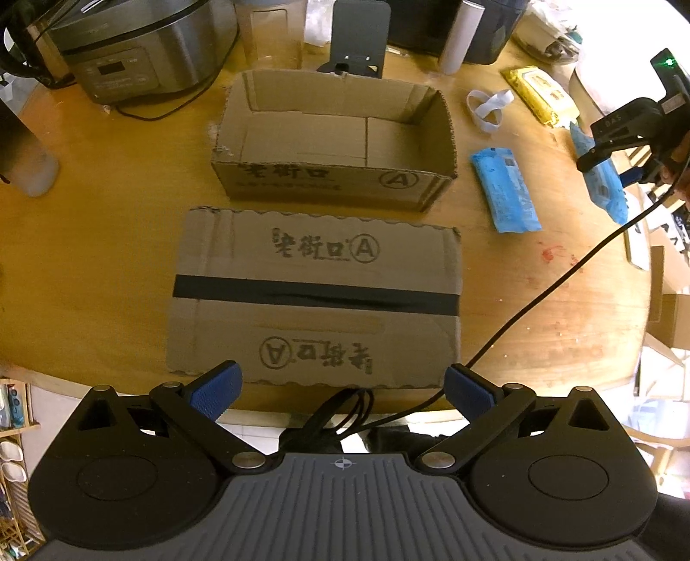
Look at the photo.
Tell me whether point <229, 496> is closer to the camera than point <389, 184>. Return a boolean.
true
How far does point <465, 317> lie from the point of view of this shot?
12.4 inches
Taking point <218, 442> as the closer one, how much farther is point <130, 167>?
8.8 inches
